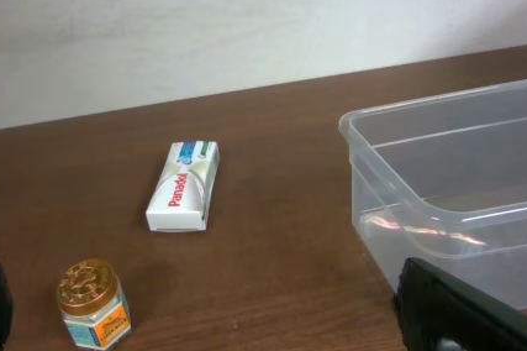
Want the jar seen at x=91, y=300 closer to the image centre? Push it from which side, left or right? Left.
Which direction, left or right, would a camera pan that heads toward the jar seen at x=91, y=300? Left.
